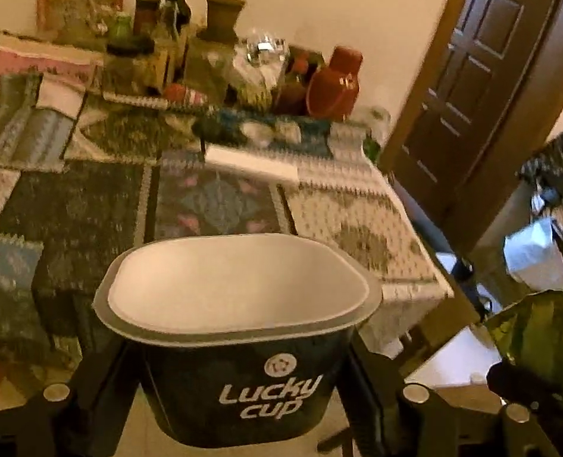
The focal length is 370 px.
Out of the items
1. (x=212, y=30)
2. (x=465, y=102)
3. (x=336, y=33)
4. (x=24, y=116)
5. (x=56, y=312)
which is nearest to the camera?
(x=56, y=312)

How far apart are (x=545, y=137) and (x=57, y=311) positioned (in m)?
1.841

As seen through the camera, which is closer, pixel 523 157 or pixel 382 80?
pixel 382 80

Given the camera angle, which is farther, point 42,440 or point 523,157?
point 523,157

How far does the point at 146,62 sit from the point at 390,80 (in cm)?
77.5

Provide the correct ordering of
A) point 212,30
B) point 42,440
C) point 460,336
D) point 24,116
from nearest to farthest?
point 42,440, point 24,116, point 212,30, point 460,336

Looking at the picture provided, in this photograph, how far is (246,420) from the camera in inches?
3.55

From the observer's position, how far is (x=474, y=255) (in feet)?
5.818

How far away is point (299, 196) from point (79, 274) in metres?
0.351

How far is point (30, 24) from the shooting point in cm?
65.2

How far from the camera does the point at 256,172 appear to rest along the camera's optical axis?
1.908ft

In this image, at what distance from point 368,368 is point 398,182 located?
2218 millimetres

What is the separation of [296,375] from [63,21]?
36.75 inches

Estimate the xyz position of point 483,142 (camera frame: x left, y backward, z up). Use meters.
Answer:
(-1.046, -1.642, 0.431)

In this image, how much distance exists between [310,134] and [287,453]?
859mm

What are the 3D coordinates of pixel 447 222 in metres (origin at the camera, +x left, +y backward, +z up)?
(-0.932, -1.911, 0.032)

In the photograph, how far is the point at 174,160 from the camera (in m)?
0.556

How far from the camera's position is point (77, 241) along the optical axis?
1.271 ft

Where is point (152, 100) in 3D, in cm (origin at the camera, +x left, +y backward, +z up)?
(22.9, -60.9, 23.5)

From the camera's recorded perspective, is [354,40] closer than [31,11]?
No

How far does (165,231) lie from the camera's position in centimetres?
44.4

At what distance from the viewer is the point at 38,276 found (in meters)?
0.335

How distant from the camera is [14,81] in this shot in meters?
0.464
